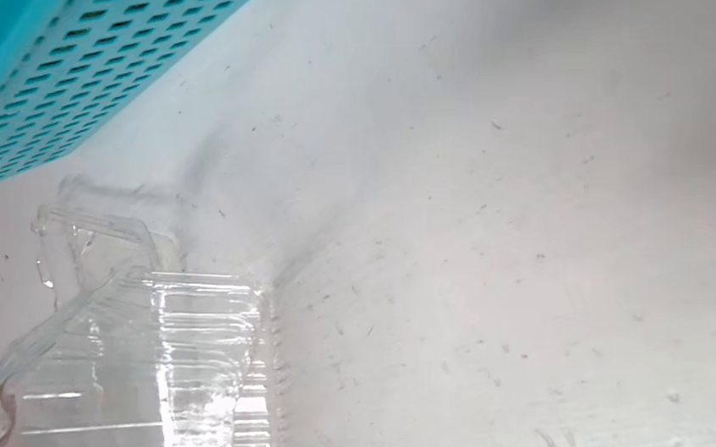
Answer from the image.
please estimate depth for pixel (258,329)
Approx. 263 millimeters.
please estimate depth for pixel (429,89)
Approx. 180 millimeters.
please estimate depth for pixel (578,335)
Approx. 163 millimeters.
